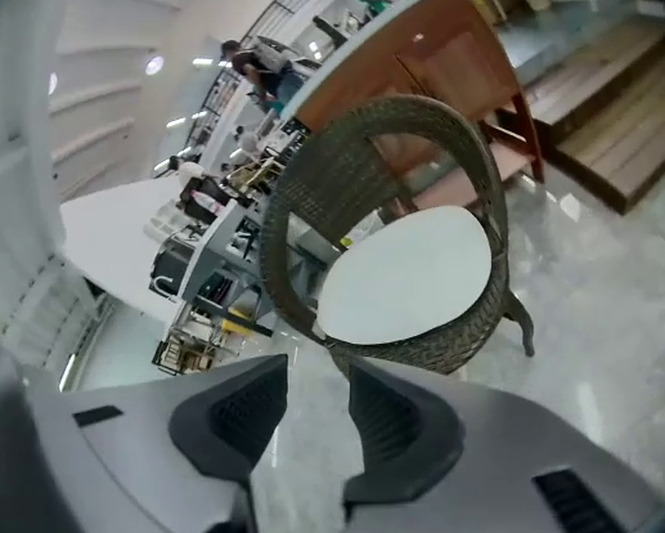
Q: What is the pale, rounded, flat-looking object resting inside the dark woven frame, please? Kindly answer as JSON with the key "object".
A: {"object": "seat cushion"}
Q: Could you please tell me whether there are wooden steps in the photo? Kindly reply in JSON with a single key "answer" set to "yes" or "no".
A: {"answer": "yes"}
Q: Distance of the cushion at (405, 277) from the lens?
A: About 37.0 centimetres
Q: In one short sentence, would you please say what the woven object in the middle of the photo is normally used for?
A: It is normally used for sitting on.
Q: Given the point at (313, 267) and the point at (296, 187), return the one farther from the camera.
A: The point at (313, 267)
